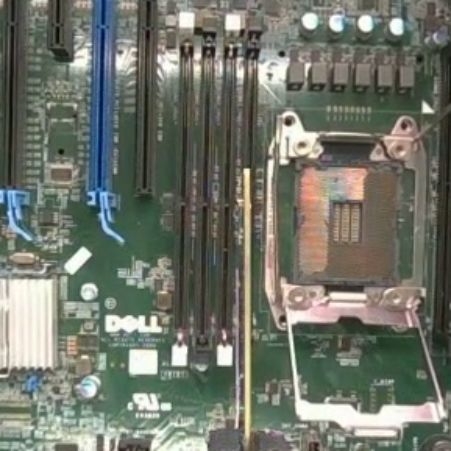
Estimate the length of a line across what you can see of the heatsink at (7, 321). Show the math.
Physical span ≈ 4.1 cm
Endpoints: (7, 280), (7, 369)
Span in the image = 369 - 280 = 89 px
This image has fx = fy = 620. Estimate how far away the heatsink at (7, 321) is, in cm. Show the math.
Depth = focal length × physical span / span in the image = 620 × 4.1 / 89 = 28.6 cm
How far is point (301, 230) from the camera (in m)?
0.293
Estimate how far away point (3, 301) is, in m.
0.285
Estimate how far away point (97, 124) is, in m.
0.284
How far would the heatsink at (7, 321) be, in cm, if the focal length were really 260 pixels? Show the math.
Depth = focal length × physical span / span in the image = 260 × 4.1 / 89 = 12.0 cm
